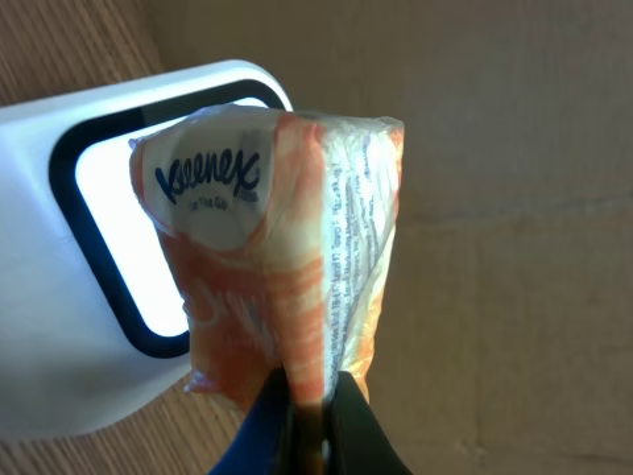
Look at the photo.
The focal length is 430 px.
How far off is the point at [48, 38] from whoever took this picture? Approximately 0.18 m
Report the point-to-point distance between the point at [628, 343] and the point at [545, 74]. Approximately 0.13 m
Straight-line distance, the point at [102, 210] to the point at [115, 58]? Approximately 0.13 m
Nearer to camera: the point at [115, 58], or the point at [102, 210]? The point at [102, 210]
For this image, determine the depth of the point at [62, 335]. Approximately 0.11 m
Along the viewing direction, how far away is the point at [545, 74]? Approximately 0.17 m
